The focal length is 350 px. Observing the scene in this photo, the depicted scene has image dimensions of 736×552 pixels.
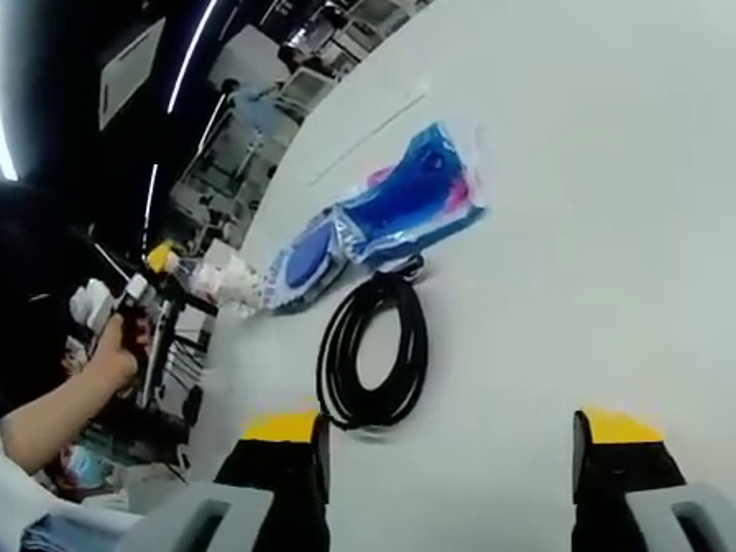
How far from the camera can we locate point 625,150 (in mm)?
140

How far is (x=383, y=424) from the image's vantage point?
0.670 ft

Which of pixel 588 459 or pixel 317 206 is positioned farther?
pixel 317 206

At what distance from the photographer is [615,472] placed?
0.06 m

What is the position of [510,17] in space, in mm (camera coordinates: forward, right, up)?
(320, 160, 329)

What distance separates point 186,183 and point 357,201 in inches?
224.60

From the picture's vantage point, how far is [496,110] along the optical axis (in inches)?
9.96

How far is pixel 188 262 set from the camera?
502 mm

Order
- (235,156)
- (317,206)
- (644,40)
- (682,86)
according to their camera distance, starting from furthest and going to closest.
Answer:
(235,156) → (317,206) → (644,40) → (682,86)

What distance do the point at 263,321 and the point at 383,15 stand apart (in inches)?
107.71

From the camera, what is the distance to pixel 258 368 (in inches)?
17.46

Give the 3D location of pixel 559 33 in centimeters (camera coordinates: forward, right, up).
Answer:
(22.8, 16.6, 23.0)

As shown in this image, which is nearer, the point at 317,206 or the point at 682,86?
the point at 682,86

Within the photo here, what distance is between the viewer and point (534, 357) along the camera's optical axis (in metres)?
0.14

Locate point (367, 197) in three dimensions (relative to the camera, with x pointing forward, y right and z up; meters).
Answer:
(0.289, -0.002, 0.066)

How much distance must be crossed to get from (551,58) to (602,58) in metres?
0.06

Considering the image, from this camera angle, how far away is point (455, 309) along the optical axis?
201 mm

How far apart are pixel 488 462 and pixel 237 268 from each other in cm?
43.4

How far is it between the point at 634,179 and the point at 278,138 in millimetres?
4050

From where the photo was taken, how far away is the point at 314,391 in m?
0.30

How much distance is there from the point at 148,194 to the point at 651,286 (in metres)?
6.17

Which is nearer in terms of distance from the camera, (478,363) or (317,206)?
(478,363)

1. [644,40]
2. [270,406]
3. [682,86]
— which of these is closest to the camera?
[682,86]
